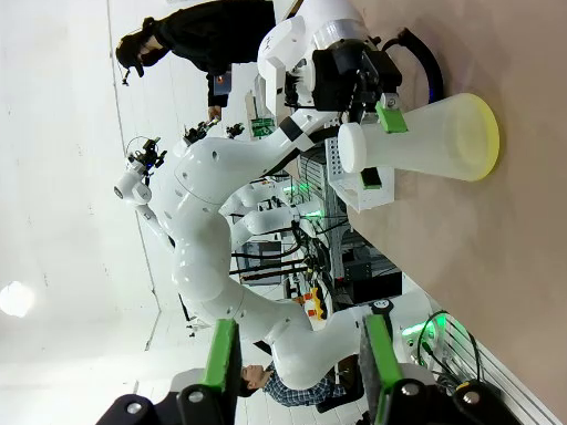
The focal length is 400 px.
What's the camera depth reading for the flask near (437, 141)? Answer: 0.41 m
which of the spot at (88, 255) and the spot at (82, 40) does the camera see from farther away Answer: the spot at (88, 255)
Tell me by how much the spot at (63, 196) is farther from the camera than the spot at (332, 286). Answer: 2.24 m
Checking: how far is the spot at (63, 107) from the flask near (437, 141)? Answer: 4.57 m
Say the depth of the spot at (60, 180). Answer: 4.24 m
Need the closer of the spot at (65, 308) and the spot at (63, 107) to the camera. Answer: the spot at (63, 107)
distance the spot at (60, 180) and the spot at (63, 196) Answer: 0.19 m
